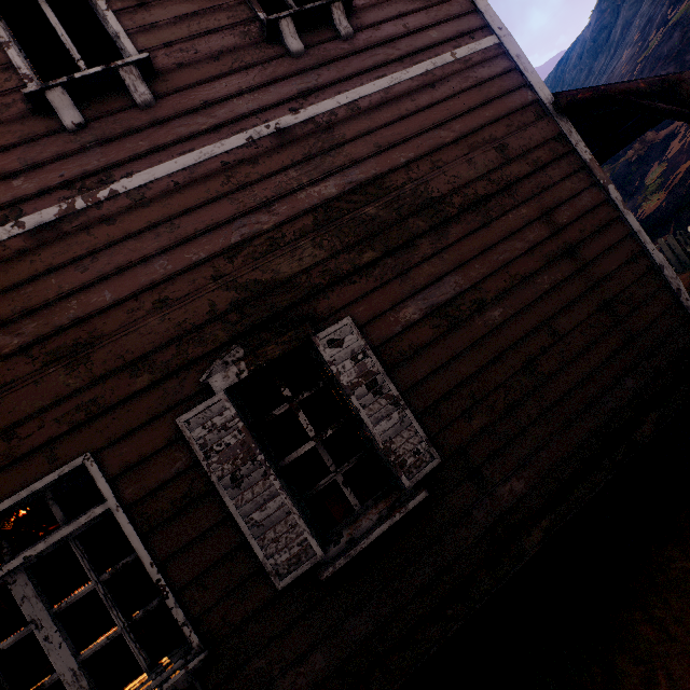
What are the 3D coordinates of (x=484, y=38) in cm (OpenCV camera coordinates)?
(150, -330, 371)

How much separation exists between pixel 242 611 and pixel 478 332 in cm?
278

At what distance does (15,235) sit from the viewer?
8.07 feet

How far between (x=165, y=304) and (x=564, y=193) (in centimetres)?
393

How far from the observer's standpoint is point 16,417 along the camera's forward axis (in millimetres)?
2264

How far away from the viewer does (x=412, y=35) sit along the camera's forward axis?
3531 mm

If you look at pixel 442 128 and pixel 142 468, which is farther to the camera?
pixel 442 128

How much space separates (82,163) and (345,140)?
2.12 metres

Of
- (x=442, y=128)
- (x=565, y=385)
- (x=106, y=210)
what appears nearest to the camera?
(x=106, y=210)

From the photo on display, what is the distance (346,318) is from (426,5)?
3544mm

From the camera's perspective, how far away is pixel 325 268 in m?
2.89

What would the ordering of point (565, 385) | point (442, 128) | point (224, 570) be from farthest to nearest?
point (442, 128) → point (565, 385) → point (224, 570)

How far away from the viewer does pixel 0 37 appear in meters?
2.64

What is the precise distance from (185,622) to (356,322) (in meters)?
2.35

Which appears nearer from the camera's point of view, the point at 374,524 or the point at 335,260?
the point at 374,524

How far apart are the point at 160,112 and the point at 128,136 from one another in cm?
33

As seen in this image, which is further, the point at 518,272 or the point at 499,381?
the point at 518,272

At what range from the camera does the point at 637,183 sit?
14812mm

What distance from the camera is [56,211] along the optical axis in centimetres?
253

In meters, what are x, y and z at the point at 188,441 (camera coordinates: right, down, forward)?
(-1.12, 0.69, 2.46)

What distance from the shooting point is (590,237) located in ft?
11.6

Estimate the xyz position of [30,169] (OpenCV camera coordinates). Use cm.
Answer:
(-234, -130, 256)

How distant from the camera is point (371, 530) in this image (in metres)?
2.48
